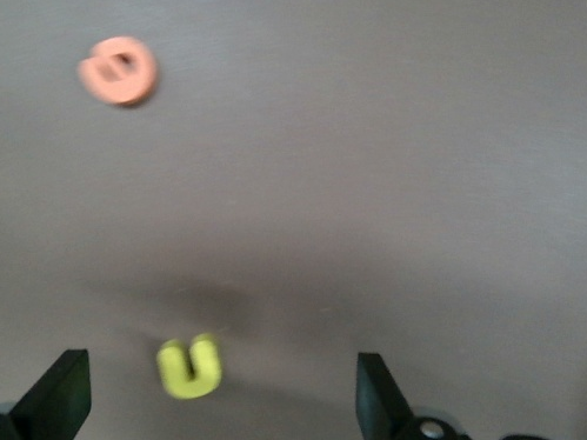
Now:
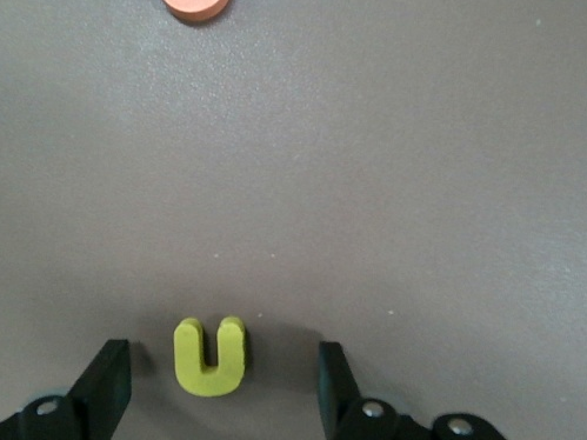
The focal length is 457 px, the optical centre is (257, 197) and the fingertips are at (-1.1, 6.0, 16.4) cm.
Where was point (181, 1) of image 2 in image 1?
[109, 96]
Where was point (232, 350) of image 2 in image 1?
[206, 360]
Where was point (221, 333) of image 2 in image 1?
[197, 349]
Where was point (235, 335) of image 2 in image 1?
[209, 349]
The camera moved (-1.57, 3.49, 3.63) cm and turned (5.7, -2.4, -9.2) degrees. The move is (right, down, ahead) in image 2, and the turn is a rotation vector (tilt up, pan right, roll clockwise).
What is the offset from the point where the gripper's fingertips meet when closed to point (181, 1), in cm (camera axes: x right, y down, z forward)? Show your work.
Same point in image 1: (109, 96)
Lens distortion: small
With the camera's turn undone = (109, 96) rotated by (-5.7, 2.4, 9.2) degrees = (146, 124)
Shift in y = 124 - 1 = 123 px
Pixels from centre = 124 - 197 = -73 px
Depth = (focal length × move down - pixels from centre × move ahead) / shift = (457 × 3.49 - (-73) × 3.63) / 123 = (1594.93 - (-264.99)) / 123 = 1859.92 / 123 = 15.1 cm
Right of the camera = (x - centre x) × depth / focal length = (181 - 257) × 15.1 / 457 = -2.5 cm
Down from the camera = (y - centre y) × depth / focal length = (1 - 197) × 15.1 / 457 = -6.5 cm
From the fingertips = (right, down, depth) - fingertips = (-2.5, -6.5, 15.1) - (-1.1, 6.0, 16.4) = (-1.4, -12.5, -1.3) cm
Between the fingers? no
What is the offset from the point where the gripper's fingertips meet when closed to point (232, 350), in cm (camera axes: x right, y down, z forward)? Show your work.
Same point in image 1: (206, 360)
Lens distortion: small
With the camera's turn undone = (206, 360) rotated by (-5.7, 2.4, 9.2) degrees = (194, 403)
Shift in y = 403 - 350 = 53 px
Pixels from centre = 403 - 197 = 206 px
Depth = (focal length × move down - pixels from centre × move ahead) / shift = (457 × 3.49 - 206 × 3.63) / 53 = (1594.93 - 747.78) / 53 = 847.15 / 53 = 16.0 cm
Right of the camera = (x - centre x) × depth / focal length = (232 - 257) × 16.0 / 457 = -0.9 cm
Down from the camera = (y - centre y) × depth / focal length = (350 - 197) × 16.0 / 457 = 5.4 cm
From the fingertips = (right, down, depth) - fingertips = (-0.9, 5.4, 16.0) - (-1.1, 6.0, 16.4) = (0.2, -0.6, -0.4) cm
Between the fingers? yes
